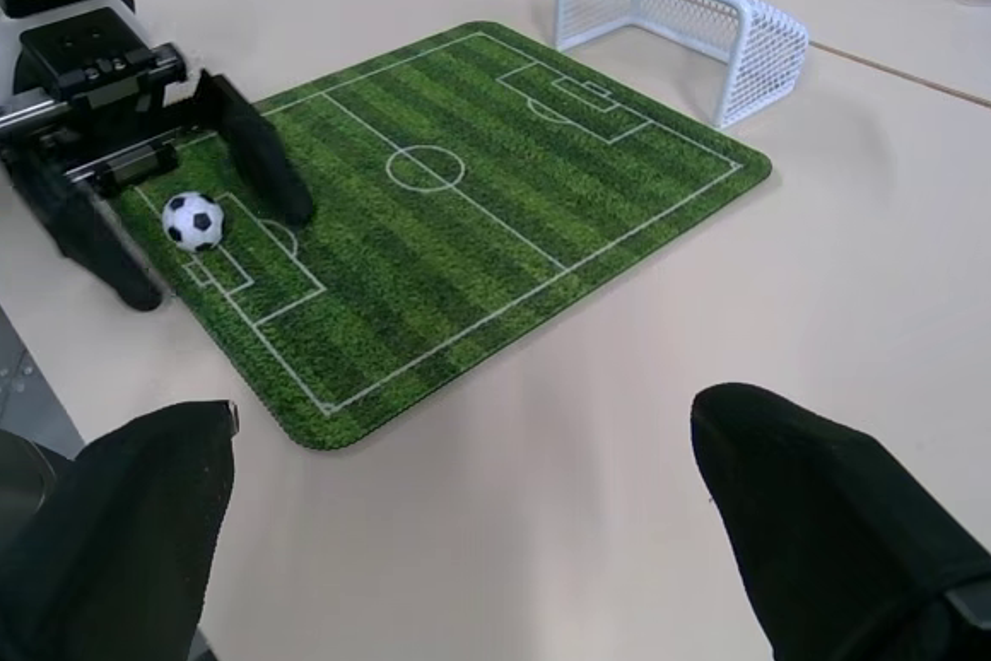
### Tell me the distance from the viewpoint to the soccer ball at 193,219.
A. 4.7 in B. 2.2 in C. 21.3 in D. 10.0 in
D

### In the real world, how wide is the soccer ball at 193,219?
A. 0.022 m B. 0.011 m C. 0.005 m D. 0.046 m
A

